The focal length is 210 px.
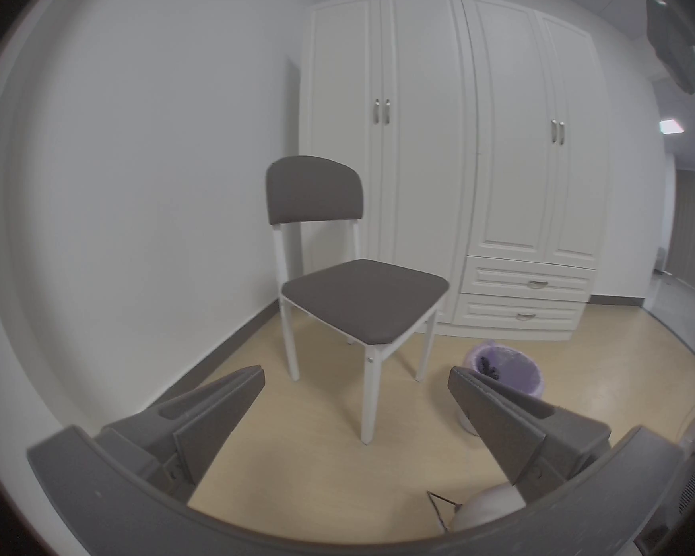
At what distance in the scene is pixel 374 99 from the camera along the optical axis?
693mm

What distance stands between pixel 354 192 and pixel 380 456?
0.874 metres

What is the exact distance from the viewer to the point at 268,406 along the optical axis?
2.121 feet

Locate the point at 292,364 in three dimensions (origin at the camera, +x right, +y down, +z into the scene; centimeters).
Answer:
(-20.9, 32.5, 73.4)

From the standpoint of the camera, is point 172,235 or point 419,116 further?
point 419,116

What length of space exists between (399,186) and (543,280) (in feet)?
2.727

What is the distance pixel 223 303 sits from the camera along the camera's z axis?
84.2 cm

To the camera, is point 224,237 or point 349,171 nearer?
point 349,171

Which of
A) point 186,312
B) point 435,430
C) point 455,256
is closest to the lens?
point 435,430

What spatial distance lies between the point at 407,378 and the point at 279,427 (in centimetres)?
51.1

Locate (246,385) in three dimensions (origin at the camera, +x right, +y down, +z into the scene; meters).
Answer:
(-0.045, 0.048, 0.081)

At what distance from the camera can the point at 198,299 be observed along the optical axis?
2.344ft

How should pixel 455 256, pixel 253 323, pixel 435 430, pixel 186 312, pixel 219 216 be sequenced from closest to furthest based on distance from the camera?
pixel 435 430
pixel 186 312
pixel 219 216
pixel 455 256
pixel 253 323

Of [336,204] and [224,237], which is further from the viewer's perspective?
[224,237]

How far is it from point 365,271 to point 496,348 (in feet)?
1.668

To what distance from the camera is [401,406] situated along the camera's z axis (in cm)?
65.0

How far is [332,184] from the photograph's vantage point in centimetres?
64.7

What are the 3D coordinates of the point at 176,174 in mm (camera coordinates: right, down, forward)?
(-595, -350, 536)

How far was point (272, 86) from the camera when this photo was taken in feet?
2.731

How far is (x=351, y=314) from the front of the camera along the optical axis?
0.427m

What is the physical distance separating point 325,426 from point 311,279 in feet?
1.579

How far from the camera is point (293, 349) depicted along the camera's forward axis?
71.3 cm

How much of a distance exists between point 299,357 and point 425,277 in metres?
0.654
